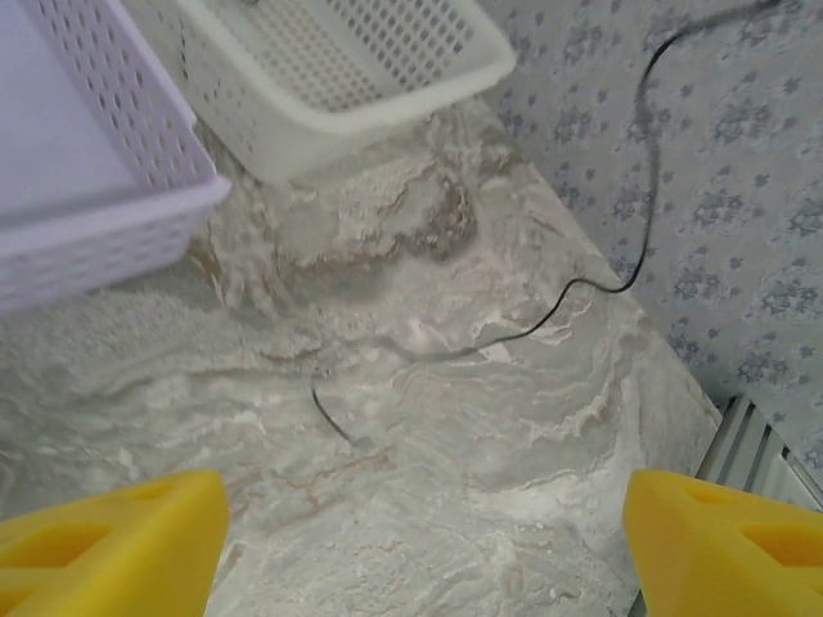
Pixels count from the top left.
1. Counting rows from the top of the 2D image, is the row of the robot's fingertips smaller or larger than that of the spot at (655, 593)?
Smaller
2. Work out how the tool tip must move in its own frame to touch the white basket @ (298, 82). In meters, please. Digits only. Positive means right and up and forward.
[-0.10, 0.06, 0.39]
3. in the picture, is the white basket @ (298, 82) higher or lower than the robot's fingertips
Higher
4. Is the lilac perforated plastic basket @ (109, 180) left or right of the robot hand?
left
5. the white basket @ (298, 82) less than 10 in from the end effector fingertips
Nope
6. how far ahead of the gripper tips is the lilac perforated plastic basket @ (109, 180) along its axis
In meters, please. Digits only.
0.23
